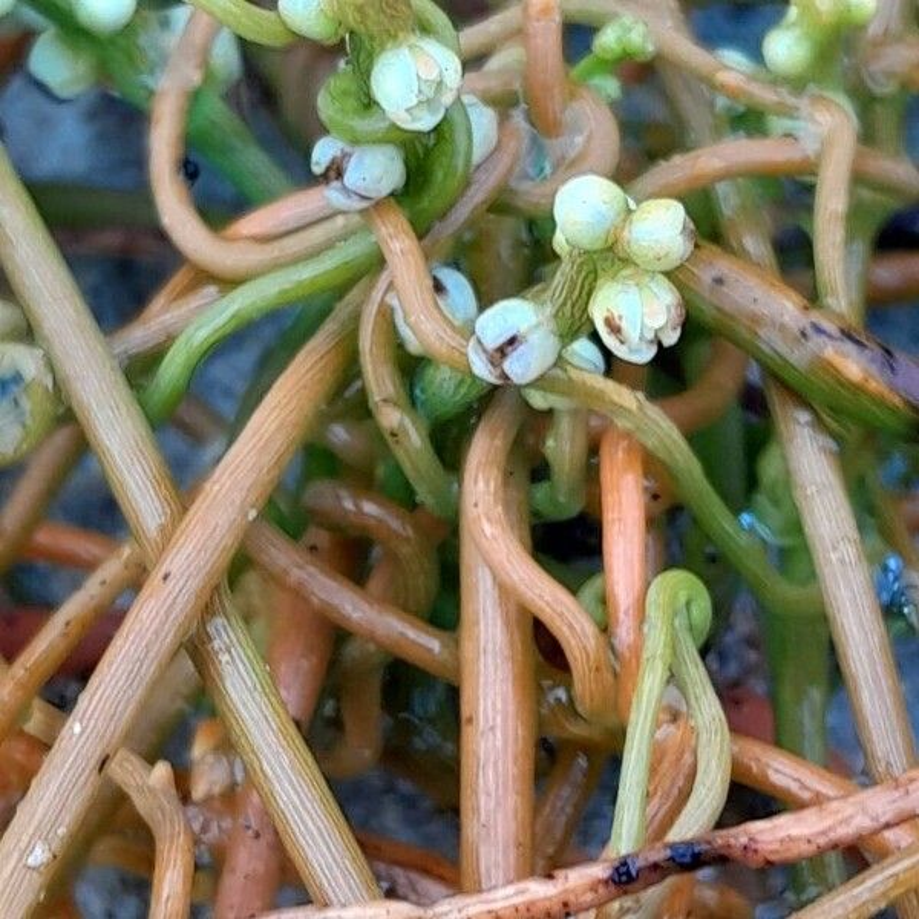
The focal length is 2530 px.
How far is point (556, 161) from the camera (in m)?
0.068
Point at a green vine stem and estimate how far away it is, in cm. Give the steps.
Position in the image: (313, 270)
Opposite edges: (141, 398), (469, 147)
Apparent size = √((469 - 141)² + (398 - 147)²) = 413 px
True size ≈ 1.1 cm
Depth = focal length × true size / apparent size = 2530 × 1.1 / 413 = 6.7 cm
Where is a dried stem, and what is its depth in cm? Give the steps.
Position in the image: (492, 700)
Opposite edges: (492, 411), (497, 884)
Apparent size = √((497 - 492)² + (884 - 411)²) = 473 px
True size ≈ 1.2 cm
Depth = focal length × true size / apparent size = 2530 × 1.2 / 473 = 6.4 cm
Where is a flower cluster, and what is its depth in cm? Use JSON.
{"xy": [607, 300], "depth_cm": 5.8}
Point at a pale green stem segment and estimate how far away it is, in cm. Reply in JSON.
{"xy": [686, 481], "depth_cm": 6.5}
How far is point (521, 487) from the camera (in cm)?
6.7
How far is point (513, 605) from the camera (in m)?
0.064
